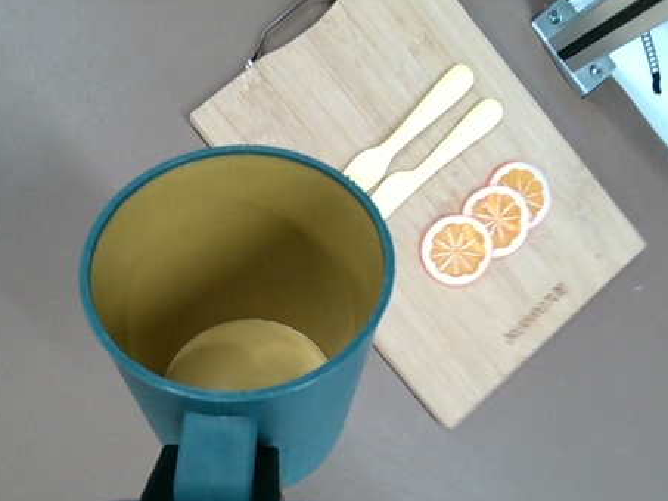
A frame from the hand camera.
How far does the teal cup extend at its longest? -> 0.107 m
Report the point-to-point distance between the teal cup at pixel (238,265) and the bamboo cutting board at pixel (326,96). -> 0.294 m
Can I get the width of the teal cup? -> 0.072 m
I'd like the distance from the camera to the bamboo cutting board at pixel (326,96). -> 0.458 m
